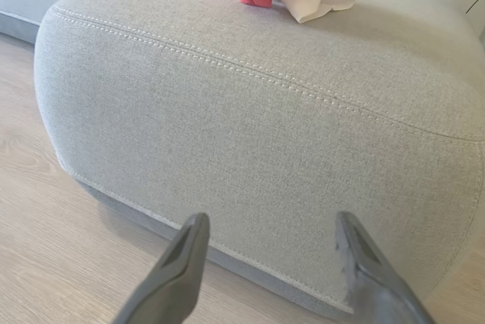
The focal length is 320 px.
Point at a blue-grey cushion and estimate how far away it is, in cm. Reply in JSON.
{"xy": [241, 115], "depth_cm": 30.2}
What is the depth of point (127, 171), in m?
0.404
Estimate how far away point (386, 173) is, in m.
0.273
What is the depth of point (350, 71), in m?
0.288
